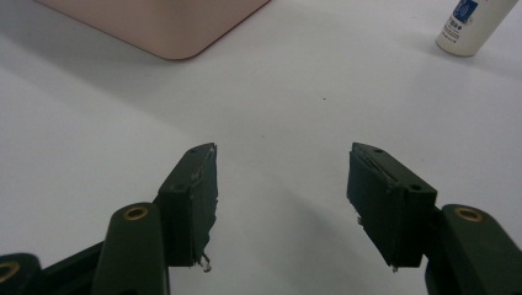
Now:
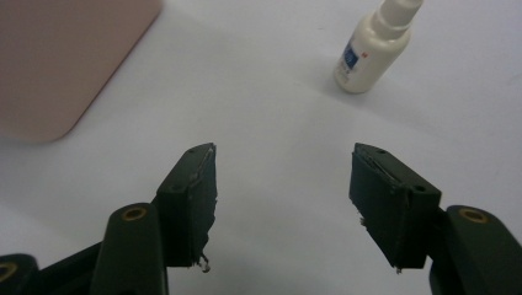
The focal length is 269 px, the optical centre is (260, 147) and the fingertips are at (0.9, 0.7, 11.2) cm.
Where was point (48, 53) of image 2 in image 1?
out of view
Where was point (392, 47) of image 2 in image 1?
out of view
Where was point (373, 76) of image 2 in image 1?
[487, 30]
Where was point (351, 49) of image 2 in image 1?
[468, 0]
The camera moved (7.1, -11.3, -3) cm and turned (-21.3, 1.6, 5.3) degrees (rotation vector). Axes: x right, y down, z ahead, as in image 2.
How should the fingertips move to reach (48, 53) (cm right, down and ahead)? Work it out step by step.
Same point in image 1: out of view, so can't triangulate
Depth ~ 14.1 cm
Right of the camera ~ -11.3 cm
Down from the camera ~ -5.0 cm
From the fingertips = (right, down, depth) - fingertips = (-11.3, -5.0, 14.1) - (0.9, 0.7, 11.2) = (-12.2, -5.7, 2.9) cm
If I closed now, would that point be between the fingertips? no
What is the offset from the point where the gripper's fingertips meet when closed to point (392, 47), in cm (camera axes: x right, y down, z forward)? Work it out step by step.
Same point in image 1: out of view, so can't triangulate
Depth ~ 14.7 cm
Right of the camera = (x - centre x) * depth / focal length = (392 - 260) * 14.7 / 269 = 7.2 cm
Down from the camera = (y - centre y) * depth / focal length = (47 - 147) * 14.7 / 269 = -5.5 cm
From the fingertips = (right, down, depth) - fingertips = (7.2, -5.5, 14.7) - (0.9, 0.7, 11.2) = (6.3, -6.2, 3.5) cm
If I closed now, would that point be between the fingertips? no
